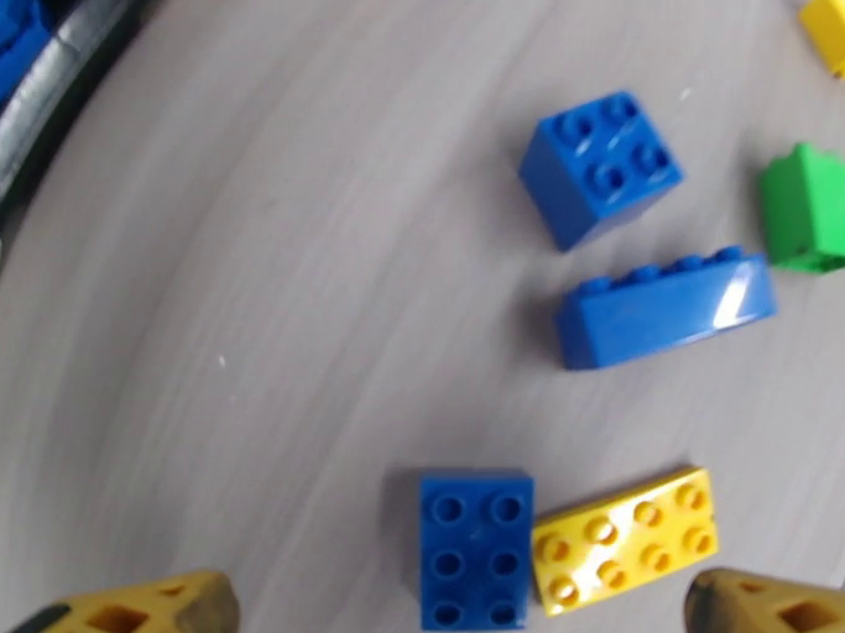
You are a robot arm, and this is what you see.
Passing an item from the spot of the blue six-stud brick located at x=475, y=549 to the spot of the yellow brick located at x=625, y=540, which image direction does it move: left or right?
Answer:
right
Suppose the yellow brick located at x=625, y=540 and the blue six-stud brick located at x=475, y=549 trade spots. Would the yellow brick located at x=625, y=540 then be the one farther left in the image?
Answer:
yes
